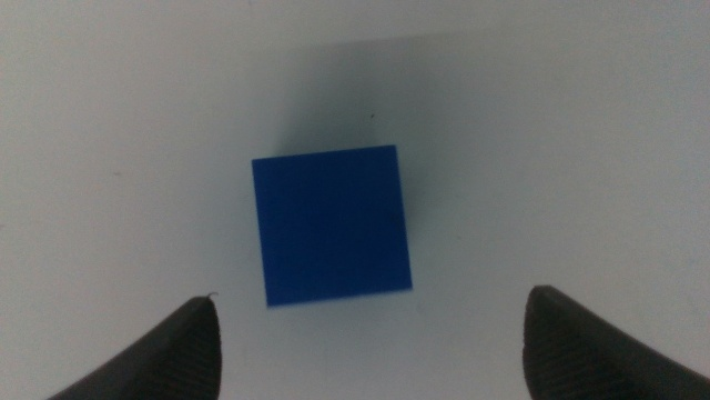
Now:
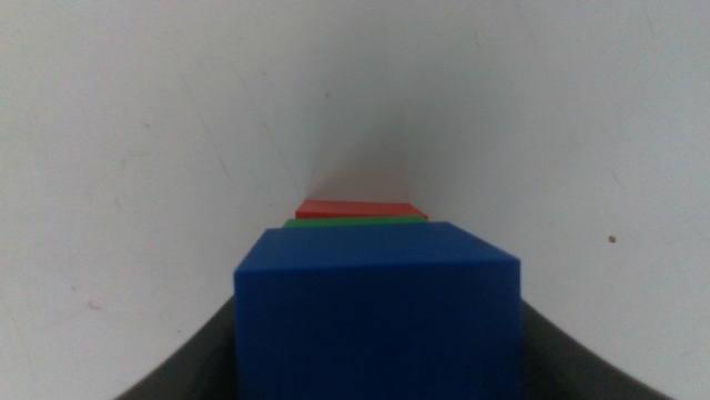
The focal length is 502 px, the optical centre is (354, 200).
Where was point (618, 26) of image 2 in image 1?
out of view
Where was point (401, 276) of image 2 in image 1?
moved
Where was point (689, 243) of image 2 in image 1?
out of view
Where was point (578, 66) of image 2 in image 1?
out of view
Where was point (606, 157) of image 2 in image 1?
out of view
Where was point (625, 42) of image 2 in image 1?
out of view
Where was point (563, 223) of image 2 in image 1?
out of view
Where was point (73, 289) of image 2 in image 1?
out of view
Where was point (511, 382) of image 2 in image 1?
on the gripper
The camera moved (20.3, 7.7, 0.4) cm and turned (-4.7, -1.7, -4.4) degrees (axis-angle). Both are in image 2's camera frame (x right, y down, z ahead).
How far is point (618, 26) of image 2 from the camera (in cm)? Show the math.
Same point in image 1: out of view, so can't triangulate
Estimated depth: about 23.4 cm
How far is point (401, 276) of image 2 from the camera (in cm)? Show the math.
Same point in image 1: it moved, so can't triangulate
Estimated depth: about 9.6 cm
